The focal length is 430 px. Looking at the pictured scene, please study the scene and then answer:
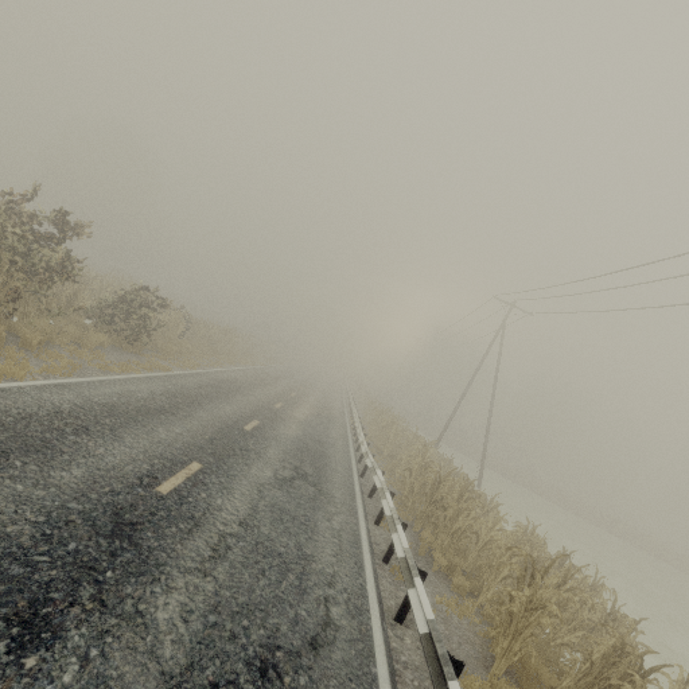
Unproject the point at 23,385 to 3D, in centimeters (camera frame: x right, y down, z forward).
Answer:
(-599, 80, 781)

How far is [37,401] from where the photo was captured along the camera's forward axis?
288 inches

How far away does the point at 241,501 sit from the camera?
7.28 m

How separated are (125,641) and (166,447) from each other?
15.7ft

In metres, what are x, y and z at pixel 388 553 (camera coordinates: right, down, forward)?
(0.86, 4.22, 8.37)

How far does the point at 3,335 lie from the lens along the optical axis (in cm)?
984

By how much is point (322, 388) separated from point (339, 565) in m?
32.5

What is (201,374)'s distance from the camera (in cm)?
1735

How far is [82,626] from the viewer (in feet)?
11.1

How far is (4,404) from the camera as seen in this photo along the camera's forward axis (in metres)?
6.66

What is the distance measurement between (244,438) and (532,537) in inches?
317

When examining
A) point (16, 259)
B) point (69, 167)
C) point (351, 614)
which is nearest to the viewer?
point (351, 614)

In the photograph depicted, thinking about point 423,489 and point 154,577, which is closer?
point 154,577

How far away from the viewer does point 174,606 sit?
4113mm

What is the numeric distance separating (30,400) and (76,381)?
223 centimetres

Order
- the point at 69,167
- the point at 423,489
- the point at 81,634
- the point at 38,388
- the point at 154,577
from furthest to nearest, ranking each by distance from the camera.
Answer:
the point at 69,167 > the point at 423,489 > the point at 38,388 > the point at 154,577 > the point at 81,634

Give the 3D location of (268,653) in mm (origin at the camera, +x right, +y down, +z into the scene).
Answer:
(-780, 3167, 4169)

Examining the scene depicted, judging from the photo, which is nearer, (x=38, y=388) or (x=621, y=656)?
(x=621, y=656)

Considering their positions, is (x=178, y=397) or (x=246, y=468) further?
(x=178, y=397)
